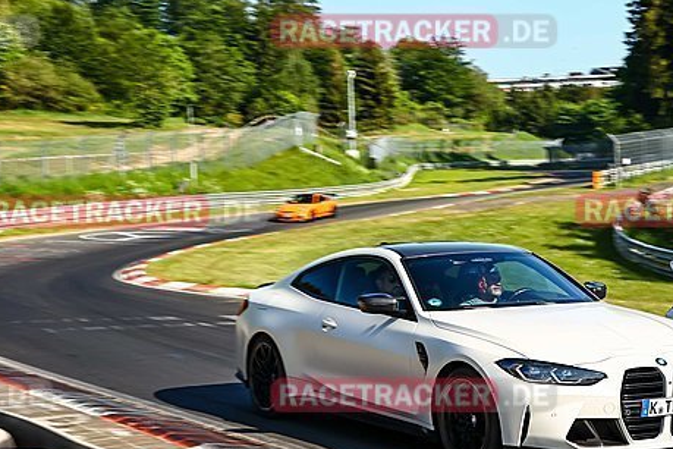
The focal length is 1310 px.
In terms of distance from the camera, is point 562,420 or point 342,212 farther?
point 342,212

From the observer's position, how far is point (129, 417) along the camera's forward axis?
8.47m

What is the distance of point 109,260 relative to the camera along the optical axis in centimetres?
3343

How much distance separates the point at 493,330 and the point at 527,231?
107 ft

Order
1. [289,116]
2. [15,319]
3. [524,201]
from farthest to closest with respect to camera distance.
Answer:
[289,116]
[524,201]
[15,319]

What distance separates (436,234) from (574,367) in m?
32.5

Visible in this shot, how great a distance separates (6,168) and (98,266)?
23.1 metres

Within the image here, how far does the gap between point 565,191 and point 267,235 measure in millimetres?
21311

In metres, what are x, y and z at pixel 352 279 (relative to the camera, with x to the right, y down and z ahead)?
(0.13, 0.43, 10.29)

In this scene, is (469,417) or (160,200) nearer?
(469,417)

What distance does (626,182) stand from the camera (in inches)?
2379

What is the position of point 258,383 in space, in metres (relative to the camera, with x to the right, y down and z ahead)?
(-0.65, 1.33, 11.00)

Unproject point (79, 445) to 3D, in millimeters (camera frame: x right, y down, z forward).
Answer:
(-1426, 1230, 7377)

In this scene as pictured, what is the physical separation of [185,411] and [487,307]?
315 centimetres

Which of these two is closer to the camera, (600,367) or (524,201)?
(600,367)

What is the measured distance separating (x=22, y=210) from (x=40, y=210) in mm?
803

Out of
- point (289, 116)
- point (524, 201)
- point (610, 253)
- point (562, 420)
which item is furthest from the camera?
point (289, 116)

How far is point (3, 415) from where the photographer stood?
8.42 m

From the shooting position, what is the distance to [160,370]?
1373 centimetres

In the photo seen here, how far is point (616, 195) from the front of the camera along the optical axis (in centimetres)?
5206

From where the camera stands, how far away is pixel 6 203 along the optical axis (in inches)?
2017

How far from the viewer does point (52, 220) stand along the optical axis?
4981 cm

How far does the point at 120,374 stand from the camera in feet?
44.2
